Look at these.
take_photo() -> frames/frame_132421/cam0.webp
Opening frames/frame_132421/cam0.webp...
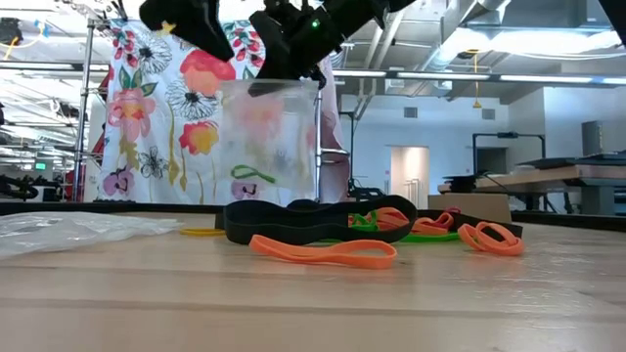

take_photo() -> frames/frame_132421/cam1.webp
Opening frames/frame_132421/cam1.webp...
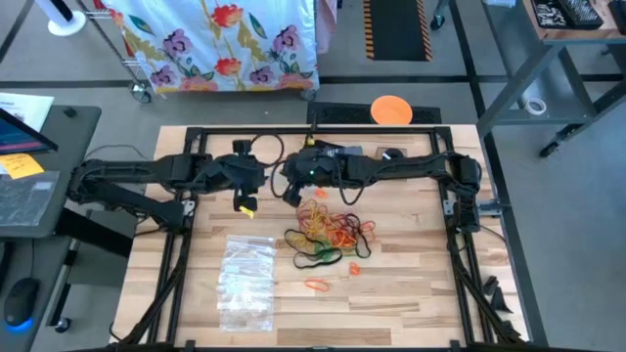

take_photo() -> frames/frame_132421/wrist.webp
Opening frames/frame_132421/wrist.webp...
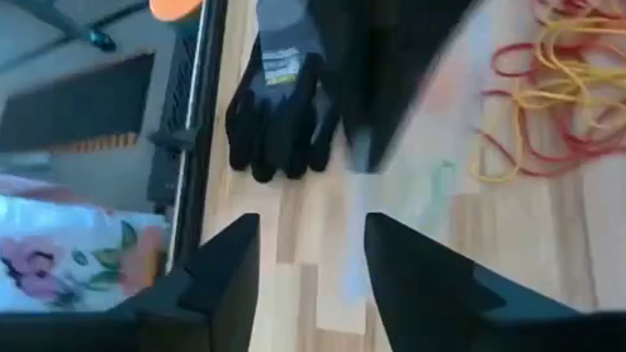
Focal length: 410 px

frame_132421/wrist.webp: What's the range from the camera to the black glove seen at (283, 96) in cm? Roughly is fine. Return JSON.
{"value_cm": 40}
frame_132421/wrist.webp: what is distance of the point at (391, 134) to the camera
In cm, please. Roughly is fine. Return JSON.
{"value_cm": 14}
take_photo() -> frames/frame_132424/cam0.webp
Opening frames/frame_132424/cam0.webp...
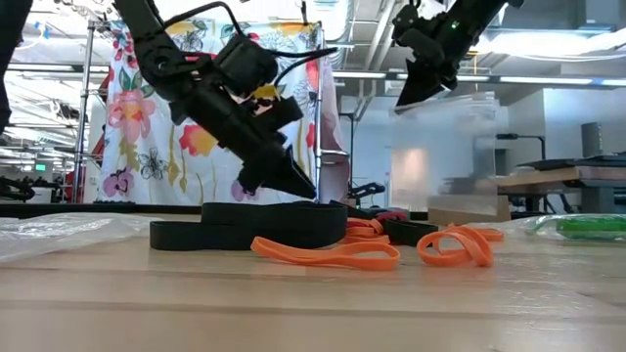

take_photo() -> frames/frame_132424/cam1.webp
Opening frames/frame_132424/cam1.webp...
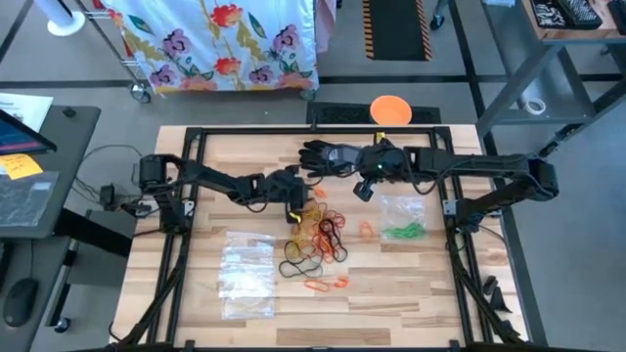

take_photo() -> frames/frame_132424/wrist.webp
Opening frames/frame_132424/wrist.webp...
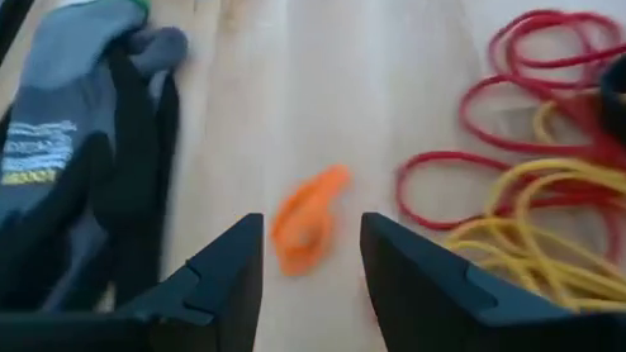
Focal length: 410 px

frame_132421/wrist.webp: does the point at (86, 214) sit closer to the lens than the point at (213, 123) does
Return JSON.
{"value": false}
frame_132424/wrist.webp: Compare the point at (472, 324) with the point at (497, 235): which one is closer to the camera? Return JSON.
{"value": "point at (472, 324)"}
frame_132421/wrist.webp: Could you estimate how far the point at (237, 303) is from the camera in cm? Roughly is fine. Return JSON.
{"value_cm": 7}
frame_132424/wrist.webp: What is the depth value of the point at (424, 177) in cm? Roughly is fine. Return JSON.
{"value_cm": 16}
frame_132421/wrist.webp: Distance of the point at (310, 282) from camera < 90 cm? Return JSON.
{"value": true}
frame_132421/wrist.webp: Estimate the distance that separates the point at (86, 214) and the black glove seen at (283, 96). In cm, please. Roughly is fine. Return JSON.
{"value_cm": 92}
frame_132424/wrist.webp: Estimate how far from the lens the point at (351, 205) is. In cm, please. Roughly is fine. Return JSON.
{"value_cm": 16}
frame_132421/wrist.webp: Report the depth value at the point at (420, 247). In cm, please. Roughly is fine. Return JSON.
{"value_cm": 8}
